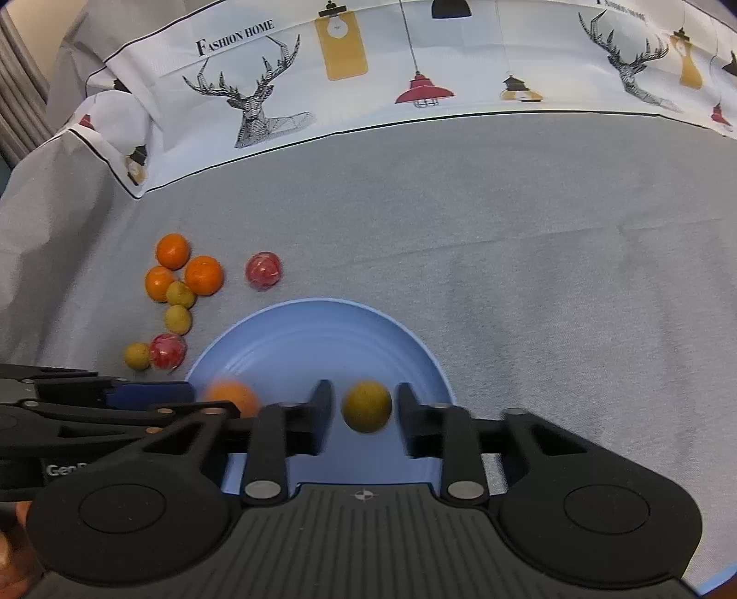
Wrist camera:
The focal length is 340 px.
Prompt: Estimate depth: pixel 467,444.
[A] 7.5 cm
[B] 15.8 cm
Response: A

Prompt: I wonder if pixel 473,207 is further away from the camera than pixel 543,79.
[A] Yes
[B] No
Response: B

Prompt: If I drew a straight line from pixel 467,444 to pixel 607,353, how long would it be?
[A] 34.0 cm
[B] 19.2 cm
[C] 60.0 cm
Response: B

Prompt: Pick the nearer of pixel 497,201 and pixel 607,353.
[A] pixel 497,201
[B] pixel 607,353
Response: B

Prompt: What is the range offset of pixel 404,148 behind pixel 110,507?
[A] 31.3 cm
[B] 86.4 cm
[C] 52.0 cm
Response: A

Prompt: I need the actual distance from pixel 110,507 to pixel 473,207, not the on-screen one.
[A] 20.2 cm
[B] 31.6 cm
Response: B

